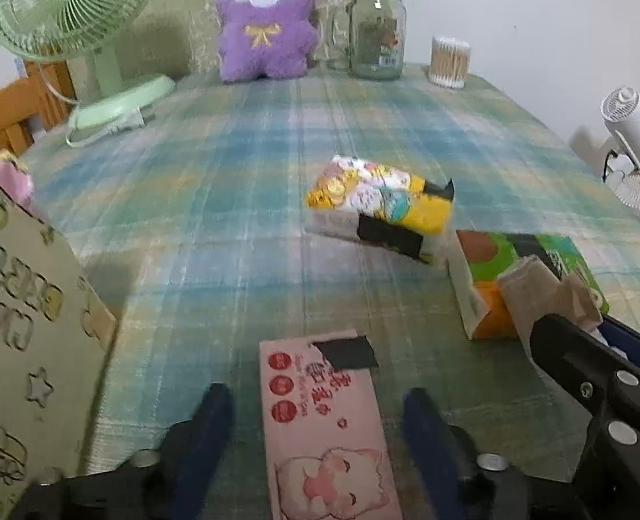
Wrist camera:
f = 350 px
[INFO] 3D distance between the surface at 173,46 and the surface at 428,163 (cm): 48
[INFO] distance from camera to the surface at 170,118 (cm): 34
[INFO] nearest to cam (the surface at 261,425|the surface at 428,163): surface at 261,425
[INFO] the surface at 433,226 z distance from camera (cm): 16
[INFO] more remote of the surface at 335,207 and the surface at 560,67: surface at 560,67
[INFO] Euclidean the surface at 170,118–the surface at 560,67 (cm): 68
